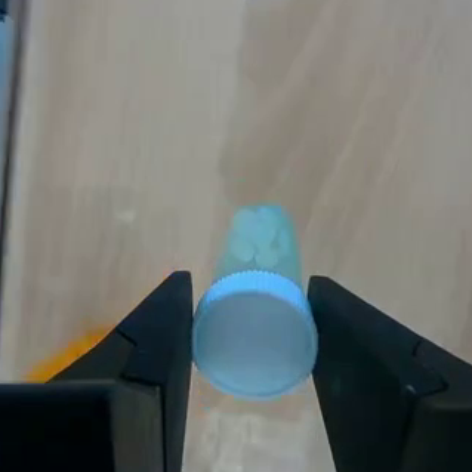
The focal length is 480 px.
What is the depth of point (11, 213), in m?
0.22
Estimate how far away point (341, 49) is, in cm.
17.7
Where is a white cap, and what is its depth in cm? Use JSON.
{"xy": [255, 324], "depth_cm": 9.1}
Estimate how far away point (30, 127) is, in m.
0.21
